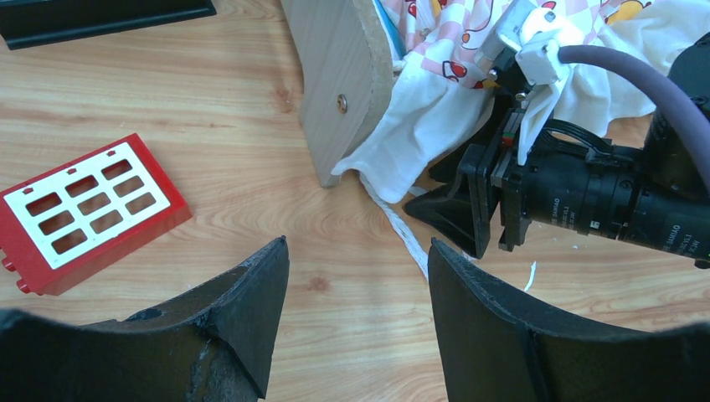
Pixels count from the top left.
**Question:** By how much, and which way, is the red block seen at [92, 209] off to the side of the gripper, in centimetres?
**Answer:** left by 16.8 centimetres

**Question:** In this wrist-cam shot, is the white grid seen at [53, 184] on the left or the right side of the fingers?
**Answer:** left

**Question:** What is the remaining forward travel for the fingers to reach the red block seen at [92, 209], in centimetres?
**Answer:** 5.8 centimetres

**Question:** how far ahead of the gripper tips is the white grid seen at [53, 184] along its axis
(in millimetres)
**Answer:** 68 millimetres

